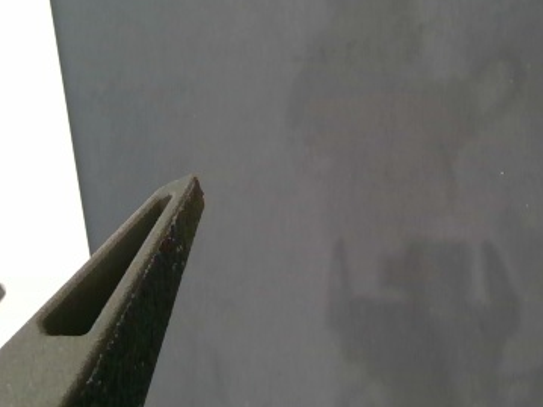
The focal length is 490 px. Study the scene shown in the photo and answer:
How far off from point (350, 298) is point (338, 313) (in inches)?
0.57

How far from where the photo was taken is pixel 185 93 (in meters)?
0.397

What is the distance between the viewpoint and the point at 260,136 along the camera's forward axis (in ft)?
1.240

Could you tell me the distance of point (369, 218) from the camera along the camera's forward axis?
35.1 centimetres

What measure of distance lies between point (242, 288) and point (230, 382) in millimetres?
72

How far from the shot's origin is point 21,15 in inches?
17.39

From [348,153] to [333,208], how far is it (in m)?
0.042

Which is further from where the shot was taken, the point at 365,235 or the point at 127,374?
the point at 365,235

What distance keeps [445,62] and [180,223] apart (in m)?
0.287

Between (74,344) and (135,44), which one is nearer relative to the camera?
(74,344)

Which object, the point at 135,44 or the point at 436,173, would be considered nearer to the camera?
the point at 436,173

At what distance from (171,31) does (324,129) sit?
146mm

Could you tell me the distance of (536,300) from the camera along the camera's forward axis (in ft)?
1.029

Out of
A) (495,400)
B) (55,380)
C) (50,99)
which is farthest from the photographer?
(50,99)

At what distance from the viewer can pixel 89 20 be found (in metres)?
0.423

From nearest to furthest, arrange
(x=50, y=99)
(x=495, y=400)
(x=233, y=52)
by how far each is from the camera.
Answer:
(x=495, y=400) < (x=233, y=52) < (x=50, y=99)

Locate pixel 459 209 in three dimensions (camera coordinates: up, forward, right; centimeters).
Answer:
(-0.4, 33.2, 13.3)

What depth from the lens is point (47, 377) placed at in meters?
0.077

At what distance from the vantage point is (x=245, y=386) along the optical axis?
0.374 metres

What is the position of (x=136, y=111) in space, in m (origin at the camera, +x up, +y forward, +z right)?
(0.072, 0.408, -0.103)

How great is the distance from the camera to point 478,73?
33.2 cm

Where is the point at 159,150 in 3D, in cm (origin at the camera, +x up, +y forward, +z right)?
(4.1, 40.1, -8.4)

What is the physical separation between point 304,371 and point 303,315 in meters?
0.041
